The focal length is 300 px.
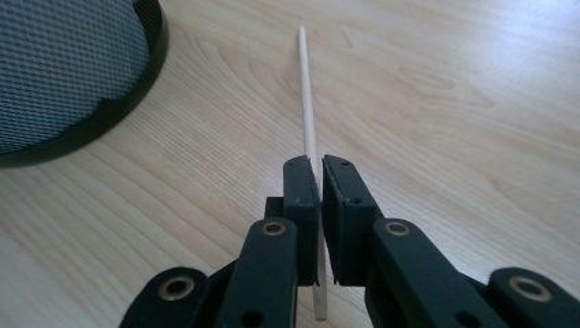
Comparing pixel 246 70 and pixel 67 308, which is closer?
pixel 67 308

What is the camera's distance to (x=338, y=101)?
19.3cm

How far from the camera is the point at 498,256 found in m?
0.147

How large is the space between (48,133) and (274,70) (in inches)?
5.86

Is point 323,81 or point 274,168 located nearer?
point 274,168

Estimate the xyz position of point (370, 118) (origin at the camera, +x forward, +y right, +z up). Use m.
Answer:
(0.186, 0.050, 0.028)

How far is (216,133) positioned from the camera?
19.1 cm

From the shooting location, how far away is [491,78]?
0.626ft

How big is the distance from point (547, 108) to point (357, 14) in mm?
140

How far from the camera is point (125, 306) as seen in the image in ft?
0.499

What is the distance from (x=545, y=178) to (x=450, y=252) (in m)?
0.069

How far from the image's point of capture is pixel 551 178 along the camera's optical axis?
0.160 meters

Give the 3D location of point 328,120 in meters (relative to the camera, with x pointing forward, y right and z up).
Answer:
(0.188, 0.025, 0.027)

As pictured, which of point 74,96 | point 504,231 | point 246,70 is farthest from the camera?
point 246,70

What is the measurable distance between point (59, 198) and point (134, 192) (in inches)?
1.87

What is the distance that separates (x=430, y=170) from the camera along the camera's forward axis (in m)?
0.169

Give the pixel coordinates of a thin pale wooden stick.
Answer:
(308, 108)

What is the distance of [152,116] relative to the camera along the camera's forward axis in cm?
20.1
